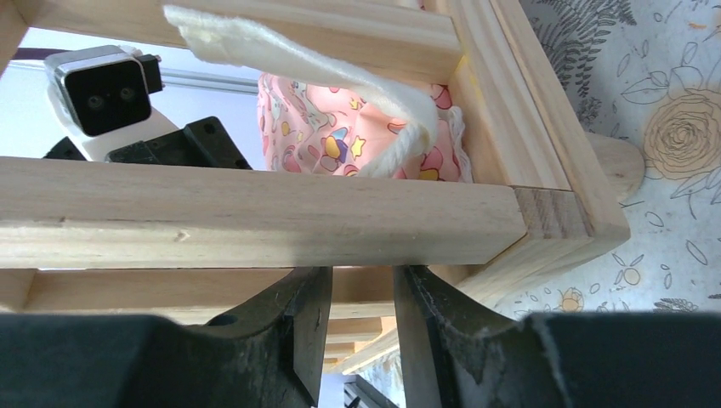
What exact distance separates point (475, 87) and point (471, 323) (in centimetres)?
8.9

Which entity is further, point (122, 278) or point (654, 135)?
point (654, 135)

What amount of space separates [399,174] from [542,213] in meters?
0.046

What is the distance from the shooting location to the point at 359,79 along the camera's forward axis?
0.119m

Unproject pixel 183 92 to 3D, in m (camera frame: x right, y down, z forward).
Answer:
(-0.446, -0.286, 0.901)

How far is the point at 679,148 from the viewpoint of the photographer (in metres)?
0.180

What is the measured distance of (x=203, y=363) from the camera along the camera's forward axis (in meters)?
0.040

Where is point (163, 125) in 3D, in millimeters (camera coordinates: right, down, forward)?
(-135, -56, 245)

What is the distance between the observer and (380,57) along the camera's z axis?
139mm

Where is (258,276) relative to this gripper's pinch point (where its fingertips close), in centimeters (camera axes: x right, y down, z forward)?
(-4.2, 0.9, -0.1)

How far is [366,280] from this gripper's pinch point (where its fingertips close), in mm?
18

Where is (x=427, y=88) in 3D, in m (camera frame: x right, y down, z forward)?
(0.026, -0.048, 0.149)

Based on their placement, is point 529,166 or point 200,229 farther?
point 529,166

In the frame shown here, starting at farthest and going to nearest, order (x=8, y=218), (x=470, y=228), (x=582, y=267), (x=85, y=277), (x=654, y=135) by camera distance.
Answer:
1. (x=582, y=267)
2. (x=654, y=135)
3. (x=85, y=277)
4. (x=470, y=228)
5. (x=8, y=218)

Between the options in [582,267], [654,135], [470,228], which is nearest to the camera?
[470,228]

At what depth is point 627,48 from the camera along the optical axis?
0.686 ft

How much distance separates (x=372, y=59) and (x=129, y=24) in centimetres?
9.0

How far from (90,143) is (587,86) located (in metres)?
0.313

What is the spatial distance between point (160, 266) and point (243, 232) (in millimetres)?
29

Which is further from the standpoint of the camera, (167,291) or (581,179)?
(167,291)

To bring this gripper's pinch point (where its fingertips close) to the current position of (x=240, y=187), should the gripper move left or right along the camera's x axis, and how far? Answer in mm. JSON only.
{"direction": "left", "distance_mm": 29}

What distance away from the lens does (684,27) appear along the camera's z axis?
7.13 inches

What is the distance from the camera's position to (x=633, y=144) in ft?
0.665

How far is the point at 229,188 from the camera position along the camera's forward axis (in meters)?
0.088

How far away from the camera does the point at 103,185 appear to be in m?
0.081

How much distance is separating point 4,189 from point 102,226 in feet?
0.068

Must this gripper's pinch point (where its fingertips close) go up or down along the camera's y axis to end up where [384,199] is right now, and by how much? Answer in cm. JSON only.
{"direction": "up", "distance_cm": 2.1}
